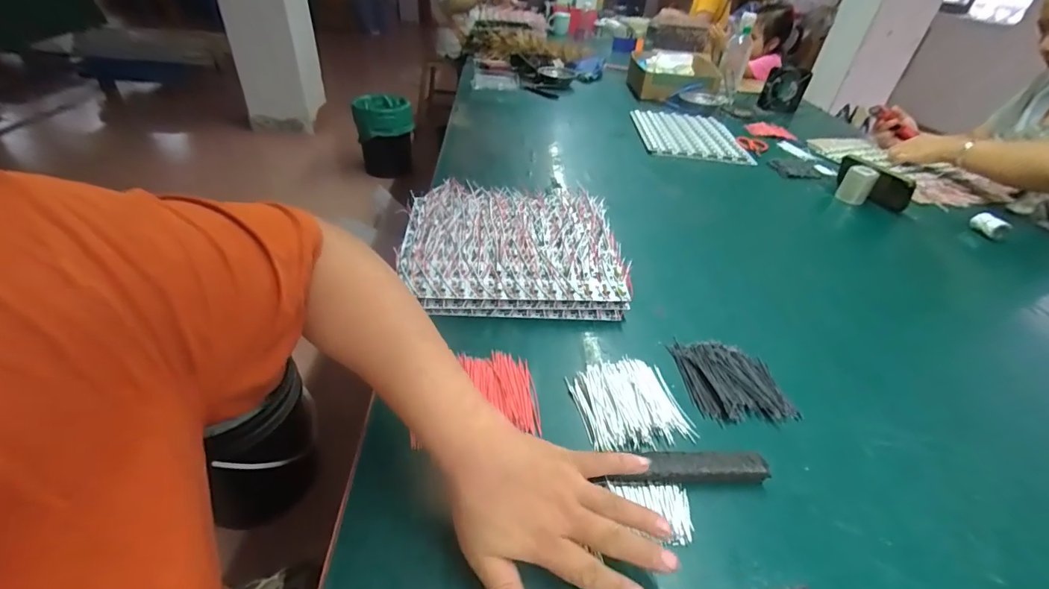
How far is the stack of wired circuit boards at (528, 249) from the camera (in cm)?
63.4
